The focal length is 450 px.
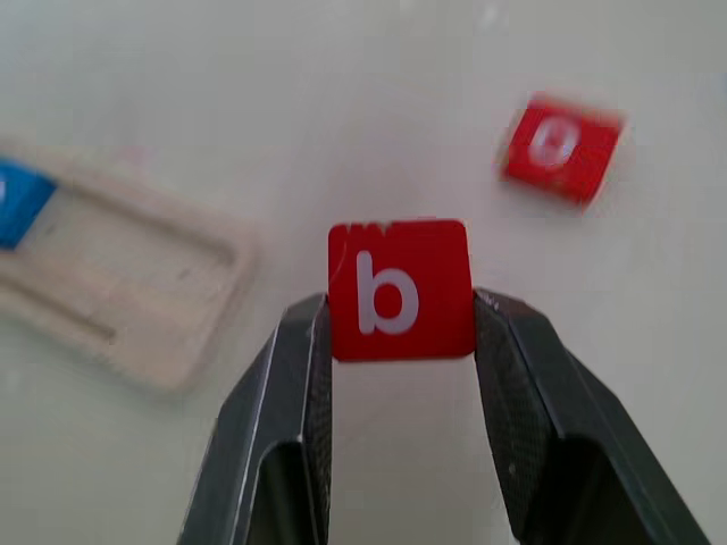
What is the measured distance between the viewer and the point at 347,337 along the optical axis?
98mm

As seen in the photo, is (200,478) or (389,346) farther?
(389,346)

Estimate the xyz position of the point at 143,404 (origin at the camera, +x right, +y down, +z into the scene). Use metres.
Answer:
(-0.070, 0.044, 0.146)

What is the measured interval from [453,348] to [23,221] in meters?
0.175

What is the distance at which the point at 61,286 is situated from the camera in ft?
0.533

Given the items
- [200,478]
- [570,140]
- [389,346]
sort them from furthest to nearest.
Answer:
[570,140] → [389,346] → [200,478]

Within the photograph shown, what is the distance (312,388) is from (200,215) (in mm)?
116

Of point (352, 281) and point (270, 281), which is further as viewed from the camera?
point (270, 281)

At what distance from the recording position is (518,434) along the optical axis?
0.069 meters

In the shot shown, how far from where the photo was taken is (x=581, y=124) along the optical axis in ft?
0.472

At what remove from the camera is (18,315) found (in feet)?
0.532

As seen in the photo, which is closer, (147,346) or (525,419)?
(525,419)

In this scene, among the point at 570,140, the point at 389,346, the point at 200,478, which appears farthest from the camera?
the point at 570,140

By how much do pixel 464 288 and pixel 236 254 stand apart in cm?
8.8

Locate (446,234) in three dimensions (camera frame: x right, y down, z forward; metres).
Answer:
(0.021, -0.009, 0.104)

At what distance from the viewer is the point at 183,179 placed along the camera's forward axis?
170 mm

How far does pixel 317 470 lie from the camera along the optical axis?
6.4cm

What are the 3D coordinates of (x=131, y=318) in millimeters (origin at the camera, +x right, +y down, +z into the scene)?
(-79, 16, 155)

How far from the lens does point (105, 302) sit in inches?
6.24

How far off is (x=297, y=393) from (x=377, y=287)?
40mm

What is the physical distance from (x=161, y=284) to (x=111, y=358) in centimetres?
3.0

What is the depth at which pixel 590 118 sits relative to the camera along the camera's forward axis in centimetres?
14.4
